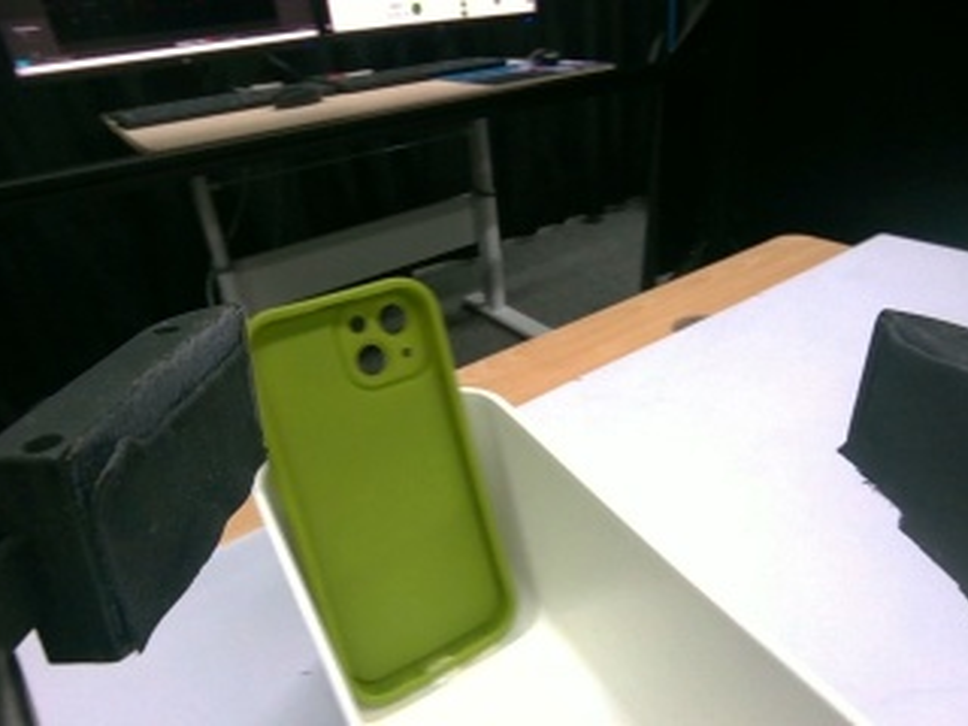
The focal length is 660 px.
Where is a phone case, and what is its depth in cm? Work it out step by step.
Location: (373, 461)
Edge pixels: (330, 297), (430, 683)
Apparent size = sqrt((430 - 330)^2 + (683 - 297)^2) = 399 px
True size: about 15.5 cm
Distance = focal length * true size / apparent size = 660 * 15.5 / 399 = 25.6 cm
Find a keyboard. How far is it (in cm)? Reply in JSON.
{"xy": [394, 77], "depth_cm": 150.3}
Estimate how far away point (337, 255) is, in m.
1.775
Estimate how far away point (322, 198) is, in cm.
196.1
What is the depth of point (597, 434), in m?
0.401
